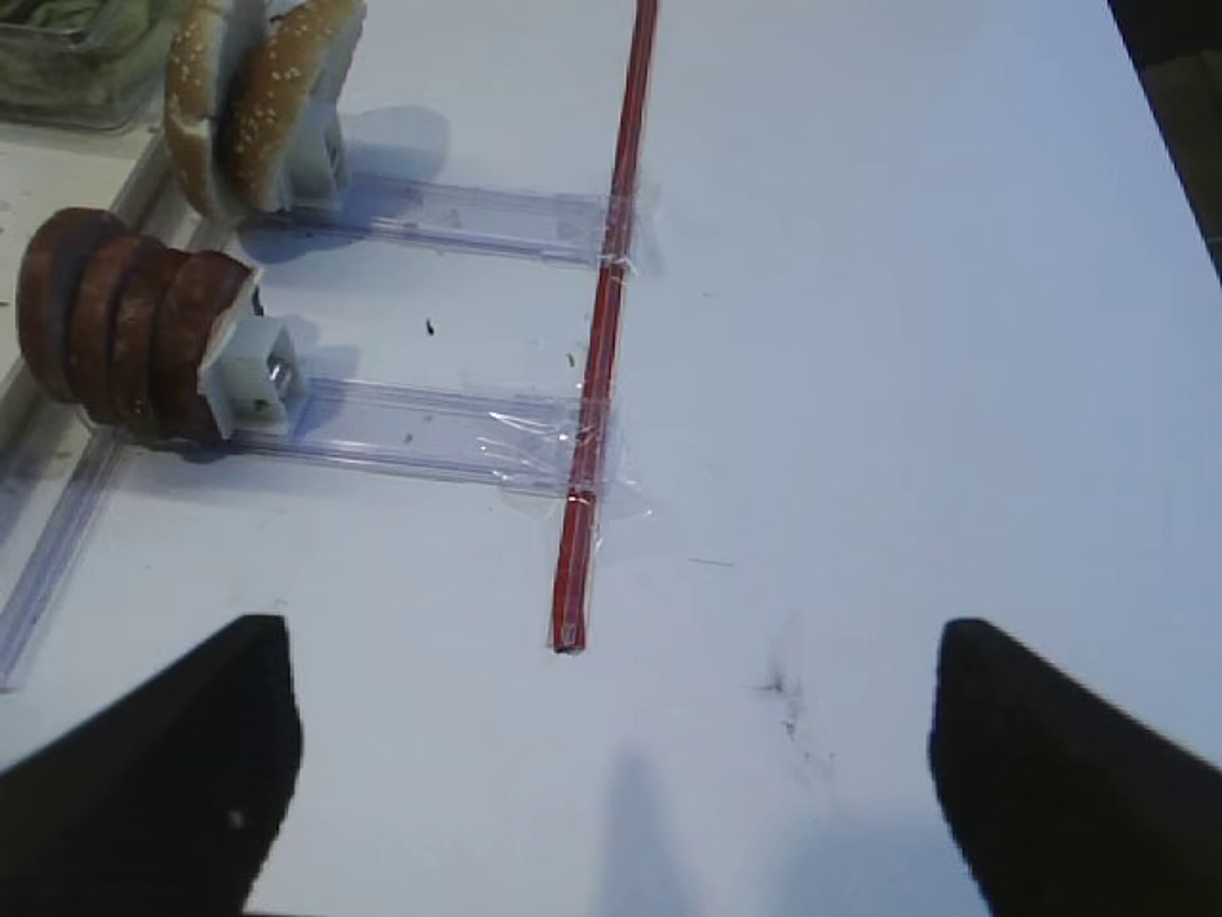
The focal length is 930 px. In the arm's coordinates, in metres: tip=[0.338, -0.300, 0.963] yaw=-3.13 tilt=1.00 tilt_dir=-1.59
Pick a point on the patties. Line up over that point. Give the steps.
Patties: at (125, 316)
Going straight down, the gripper lands at: (586, 905)
Gap right in the picture ≈ -0.143 m
Gap up in the picture ≈ 0.152 m
Picture right, in the arm's axes = (cos(yaw), sin(yaw)) = (cos(-3.13), sin(-3.13)) = (-1.000, -0.012)
Picture up, in the arm's axes = (-sin(yaw), cos(yaw)) = (0.012, -1.000)
Move = gap right × picture right + gap up × picture up = -0.143 × (-1.000, -0.012) + 0.152 × (0.012, -1.000) = (0.145, -0.150) m
Target = tip + move = (0.338, -0.300) + (0.145, -0.150) = (0.483, -0.450) m
Length of the move = √(0.145² + (-0.150)²) = 0.209 m
Lined up to begin with (within 0.02 m)? 0.209 ≥ 0.02, so no
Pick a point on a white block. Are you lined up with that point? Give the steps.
White block: at (251, 375)
Going straight down, the gripper lands at: (586, 905)
Gap right in the picture ≈ -0.111 m
Gap up in the picture ≈ 0.148 m
Picture right, in the arm's axes = (cos(yaw), sin(yaw)) = (cos(-3.13), sin(-3.13)) = (-1.000, -0.012)
Picture up, in the arm's axes = (-sin(yaw), cos(yaw)) = (0.012, -1.000)
Move = gap right × picture right + gap up × picture up = -0.111 × (-1.000, -0.012) + 0.148 × (0.012, -1.000) = (0.113, -0.147) m
Target = tip + move = (0.338, -0.300) + (0.113, -0.147) = (0.451, -0.447) m
Length of the move = √(0.113² + (-0.147)²) = 0.185 m
Lined up (within 0.02 m)? 0.185 ≥ 0.02, so no
